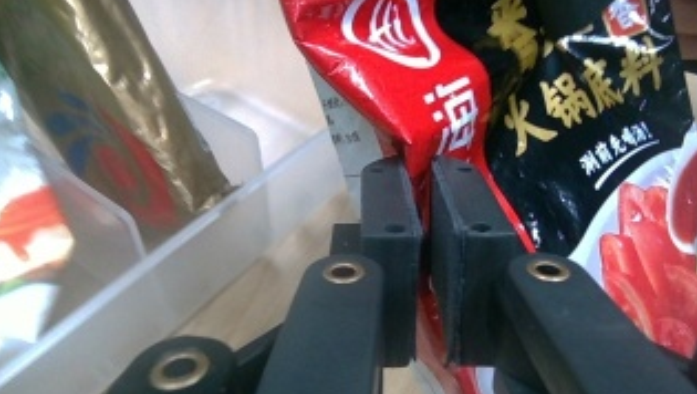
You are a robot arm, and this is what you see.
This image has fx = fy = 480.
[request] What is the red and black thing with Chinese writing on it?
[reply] It is a packet of hotpot soup base.
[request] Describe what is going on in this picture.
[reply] A black gripper is closed on the edge of a shiny food packet. On the left, a clear bin with dividers holds more packets, including a gold one. Everything seems to be on a light wooden surface.
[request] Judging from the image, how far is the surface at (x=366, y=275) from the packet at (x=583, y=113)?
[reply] 4.7 inches
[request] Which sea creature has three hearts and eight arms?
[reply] An octopus has three hearts and eight arms.
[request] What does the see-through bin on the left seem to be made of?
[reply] Clear plastic
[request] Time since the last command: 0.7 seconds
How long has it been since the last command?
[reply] It has been 0.7 seconds since the last command.
